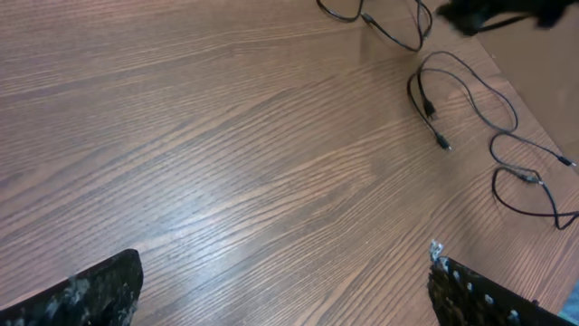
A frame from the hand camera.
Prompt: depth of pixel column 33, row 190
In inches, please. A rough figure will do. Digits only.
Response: 12

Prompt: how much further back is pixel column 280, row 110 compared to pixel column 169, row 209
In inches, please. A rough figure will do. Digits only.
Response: 4

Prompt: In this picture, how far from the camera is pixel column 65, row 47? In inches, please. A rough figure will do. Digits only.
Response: 14

